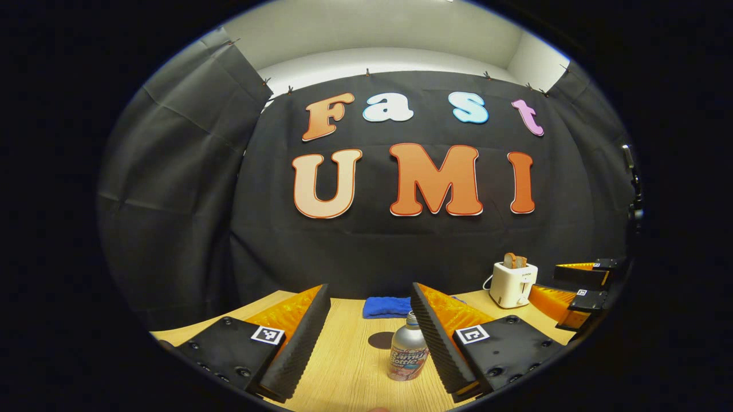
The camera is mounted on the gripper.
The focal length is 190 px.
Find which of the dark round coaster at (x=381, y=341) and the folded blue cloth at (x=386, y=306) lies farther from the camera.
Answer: folded blue cloth
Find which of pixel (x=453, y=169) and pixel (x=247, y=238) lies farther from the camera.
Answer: pixel (x=247, y=238)
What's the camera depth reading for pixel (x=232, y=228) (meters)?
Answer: 0.743
